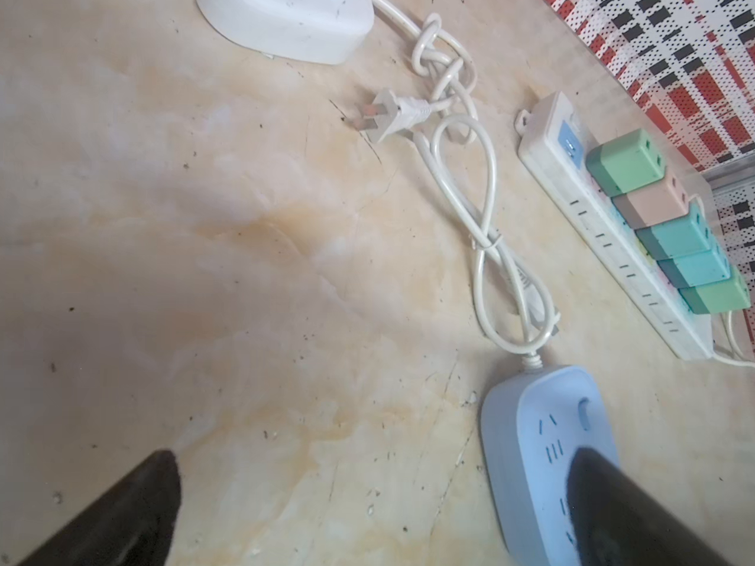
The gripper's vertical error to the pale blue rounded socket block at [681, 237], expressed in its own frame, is 0.07 m down.
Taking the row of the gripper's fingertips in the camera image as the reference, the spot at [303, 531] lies below it.
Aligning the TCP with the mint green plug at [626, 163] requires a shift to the right.
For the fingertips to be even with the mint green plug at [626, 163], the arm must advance 0.27 m.
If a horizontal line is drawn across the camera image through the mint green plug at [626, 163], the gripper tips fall below it.
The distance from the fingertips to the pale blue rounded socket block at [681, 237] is 0.39 m.
